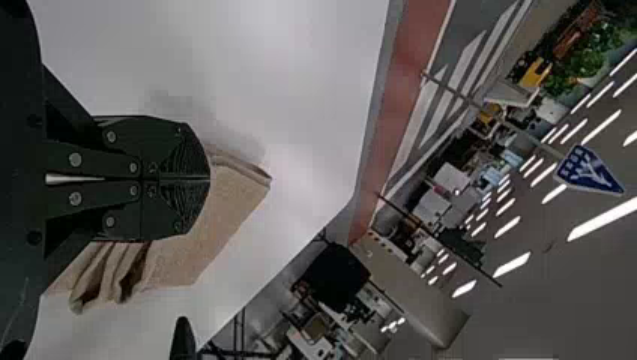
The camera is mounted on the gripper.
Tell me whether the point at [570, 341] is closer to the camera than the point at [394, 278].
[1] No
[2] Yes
[2] Yes

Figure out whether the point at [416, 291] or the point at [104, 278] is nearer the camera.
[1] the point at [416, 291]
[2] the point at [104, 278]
[2] the point at [104, 278]

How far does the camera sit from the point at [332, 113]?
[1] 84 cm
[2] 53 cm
[2] 53 cm

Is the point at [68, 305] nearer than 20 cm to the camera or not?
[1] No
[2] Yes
[1] No

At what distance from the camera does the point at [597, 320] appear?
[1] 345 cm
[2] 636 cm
[1] 345 cm

